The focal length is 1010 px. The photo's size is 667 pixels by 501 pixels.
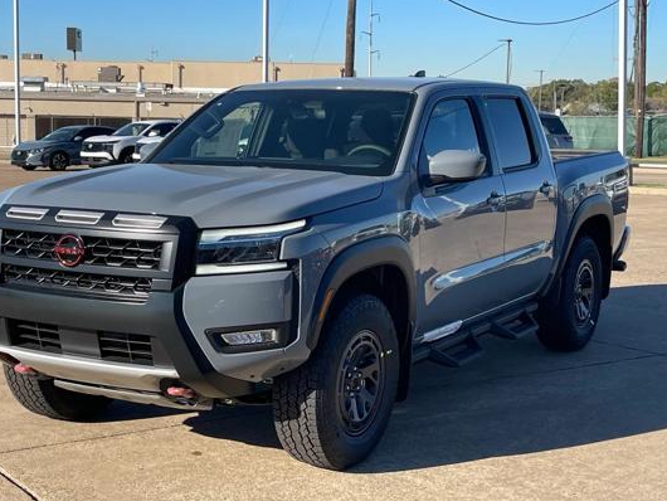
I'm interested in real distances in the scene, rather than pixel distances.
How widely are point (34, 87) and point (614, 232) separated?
61675mm

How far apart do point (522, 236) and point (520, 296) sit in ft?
1.50

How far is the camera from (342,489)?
484cm

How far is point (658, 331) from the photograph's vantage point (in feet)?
28.3

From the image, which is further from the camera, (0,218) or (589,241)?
(589,241)

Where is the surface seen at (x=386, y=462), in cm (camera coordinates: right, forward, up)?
(28, 524, -110)

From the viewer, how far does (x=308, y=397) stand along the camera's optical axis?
472 cm

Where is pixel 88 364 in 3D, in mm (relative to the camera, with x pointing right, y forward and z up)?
(-1112, 4575, -517)

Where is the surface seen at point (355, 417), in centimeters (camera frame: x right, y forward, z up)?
(11, 507, -84)

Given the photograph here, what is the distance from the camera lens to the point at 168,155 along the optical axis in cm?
614

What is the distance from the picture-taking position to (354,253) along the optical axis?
481cm

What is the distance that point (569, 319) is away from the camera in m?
7.60

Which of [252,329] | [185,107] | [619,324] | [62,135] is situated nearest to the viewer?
[252,329]

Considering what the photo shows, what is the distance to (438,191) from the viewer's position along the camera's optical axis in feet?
18.7

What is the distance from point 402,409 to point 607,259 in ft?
9.48

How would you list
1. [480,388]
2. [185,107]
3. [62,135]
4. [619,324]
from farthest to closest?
[185,107] → [62,135] → [619,324] → [480,388]

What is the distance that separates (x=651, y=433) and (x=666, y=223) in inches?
472

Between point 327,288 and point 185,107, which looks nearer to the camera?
point 327,288

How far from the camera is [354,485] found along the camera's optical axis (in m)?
4.89

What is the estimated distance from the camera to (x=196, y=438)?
5539 millimetres

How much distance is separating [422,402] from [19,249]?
2.78 meters

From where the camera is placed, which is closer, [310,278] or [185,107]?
[310,278]

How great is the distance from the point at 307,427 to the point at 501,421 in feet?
5.46
